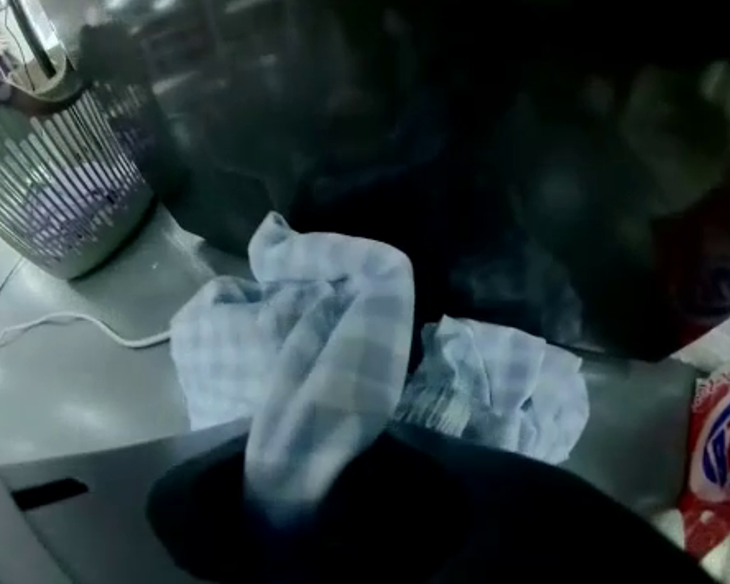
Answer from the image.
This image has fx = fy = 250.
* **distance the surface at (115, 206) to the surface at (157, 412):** 33.7cm
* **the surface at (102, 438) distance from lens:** 15.3cm
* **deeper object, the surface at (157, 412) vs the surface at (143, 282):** the surface at (143, 282)
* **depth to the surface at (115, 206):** 26.0cm
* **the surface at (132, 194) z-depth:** 27.9cm
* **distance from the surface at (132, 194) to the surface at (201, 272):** 22.0cm
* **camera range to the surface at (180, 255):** 27.9cm
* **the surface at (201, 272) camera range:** 26.8cm
